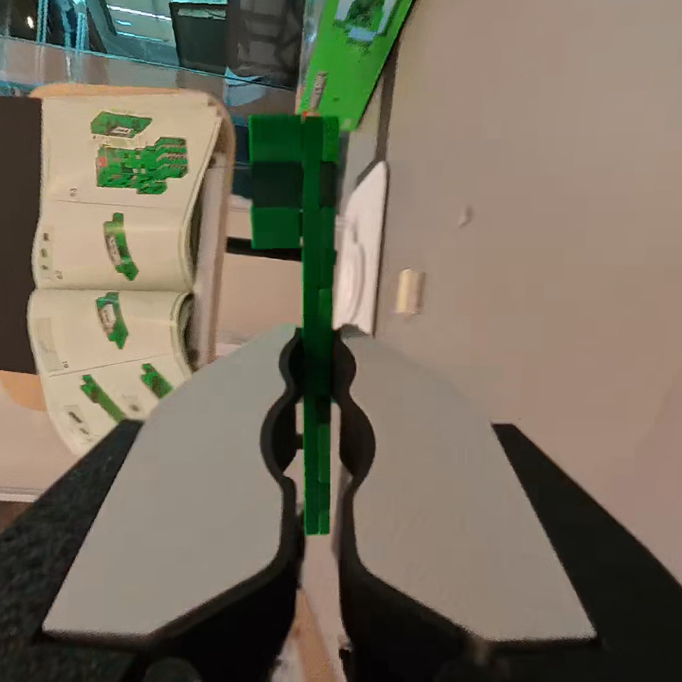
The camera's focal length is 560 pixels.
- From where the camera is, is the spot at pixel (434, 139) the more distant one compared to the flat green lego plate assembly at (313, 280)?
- yes
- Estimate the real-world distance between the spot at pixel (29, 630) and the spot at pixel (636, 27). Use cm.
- 26.5 centimetres
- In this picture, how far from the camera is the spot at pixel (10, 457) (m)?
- 3.648 metres
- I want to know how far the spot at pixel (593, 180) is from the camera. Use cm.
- 23.8 centimetres
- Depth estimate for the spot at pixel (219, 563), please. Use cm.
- 6.9 centimetres
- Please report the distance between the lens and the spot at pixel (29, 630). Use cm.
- 6.0 centimetres
